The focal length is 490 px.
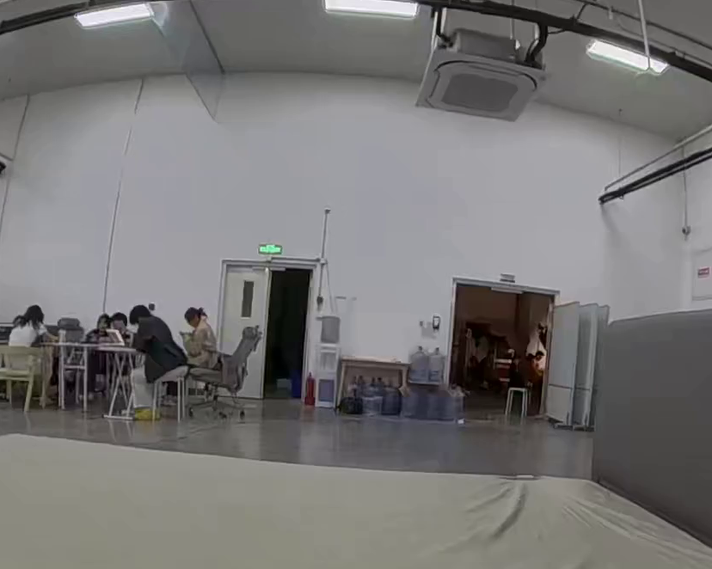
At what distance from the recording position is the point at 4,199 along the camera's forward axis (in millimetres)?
7504

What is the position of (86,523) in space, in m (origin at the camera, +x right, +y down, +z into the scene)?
(-0.511, 0.405, 0.740)

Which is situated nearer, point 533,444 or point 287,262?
point 533,444

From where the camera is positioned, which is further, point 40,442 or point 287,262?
point 287,262

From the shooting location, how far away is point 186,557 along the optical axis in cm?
65.9

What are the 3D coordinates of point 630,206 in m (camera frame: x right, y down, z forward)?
(4.624, -1.543, 7.554)

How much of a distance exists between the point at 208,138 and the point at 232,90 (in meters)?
0.92

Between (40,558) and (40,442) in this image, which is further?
(40,442)

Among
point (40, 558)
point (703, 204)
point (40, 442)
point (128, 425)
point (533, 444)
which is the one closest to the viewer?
point (40, 558)

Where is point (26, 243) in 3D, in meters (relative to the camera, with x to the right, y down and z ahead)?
(-5.678, -0.999, 7.374)

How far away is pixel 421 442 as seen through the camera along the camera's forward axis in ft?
15.71

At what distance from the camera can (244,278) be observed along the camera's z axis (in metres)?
7.38

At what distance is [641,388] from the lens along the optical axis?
109.3 centimetres

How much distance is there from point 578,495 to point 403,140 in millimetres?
7114

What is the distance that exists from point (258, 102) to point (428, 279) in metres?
3.98

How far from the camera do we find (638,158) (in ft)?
25.00

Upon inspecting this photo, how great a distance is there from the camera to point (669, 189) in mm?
7604

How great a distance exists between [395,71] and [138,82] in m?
4.35

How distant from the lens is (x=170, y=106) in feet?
25.28

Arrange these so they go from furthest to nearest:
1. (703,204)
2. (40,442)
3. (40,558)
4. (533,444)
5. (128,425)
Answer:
(703,204) → (533,444) → (128,425) → (40,442) → (40,558)

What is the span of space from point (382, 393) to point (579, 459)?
2868mm

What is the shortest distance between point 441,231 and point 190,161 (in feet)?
13.50

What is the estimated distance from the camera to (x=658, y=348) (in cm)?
104.0
